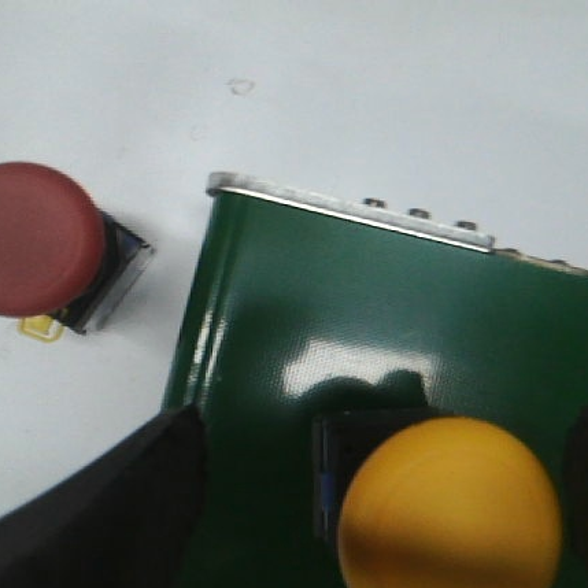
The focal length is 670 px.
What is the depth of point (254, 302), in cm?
18.1
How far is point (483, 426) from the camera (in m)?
0.122
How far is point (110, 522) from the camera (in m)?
0.088
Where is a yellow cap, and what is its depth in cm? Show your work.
Pixel: (450, 521)
Endpoints: (339, 536), (559, 536)
Apparent size = 559 - 339 = 220 px
Real size ~ 3.9 cm
Depth = focal length * real size / apparent size = 670 * 3.9 / 220 = 11.9 cm
